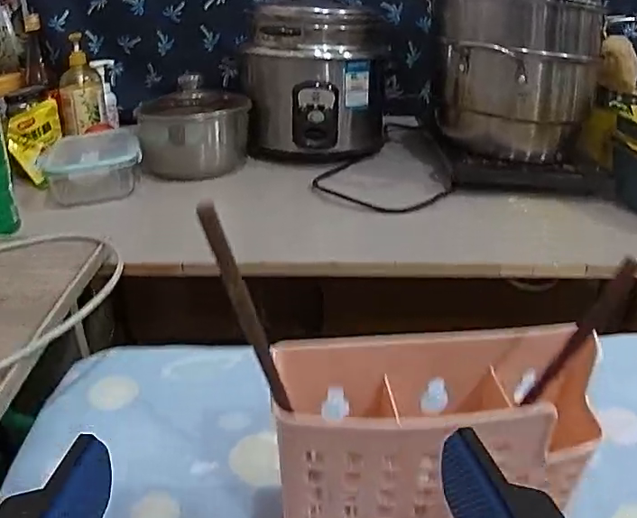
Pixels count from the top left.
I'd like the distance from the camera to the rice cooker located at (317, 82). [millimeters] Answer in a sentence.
Relative to the camera, the rice cooker located at (317, 82) sits at a depth of 830 mm.
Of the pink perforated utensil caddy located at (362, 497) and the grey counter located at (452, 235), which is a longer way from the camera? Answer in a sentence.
Of the pink perforated utensil caddy located at (362, 497) and the grey counter located at (452, 235), the one with the larger depth is the grey counter.
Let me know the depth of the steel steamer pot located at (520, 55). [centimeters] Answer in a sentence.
Looking through the camera, the steel steamer pot located at (520, 55) is about 71.0 cm away.
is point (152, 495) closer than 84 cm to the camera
yes
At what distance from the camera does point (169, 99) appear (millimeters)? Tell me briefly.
The range from the camera to point (169, 99) is 835 mm.
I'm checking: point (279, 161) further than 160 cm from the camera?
no
